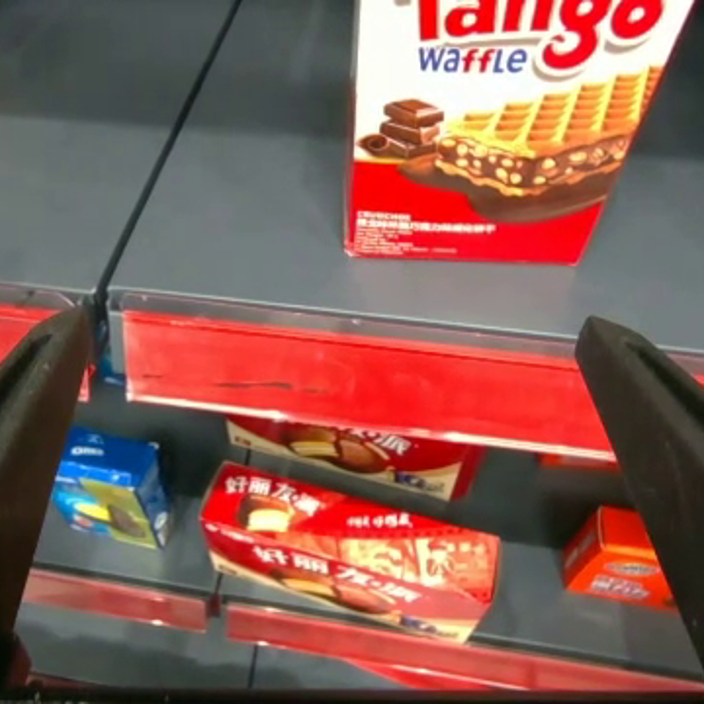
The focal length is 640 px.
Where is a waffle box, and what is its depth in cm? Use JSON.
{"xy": [505, 85], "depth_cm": 21.0}
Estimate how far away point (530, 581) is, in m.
0.58
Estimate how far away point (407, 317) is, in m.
0.25
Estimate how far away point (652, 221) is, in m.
0.28
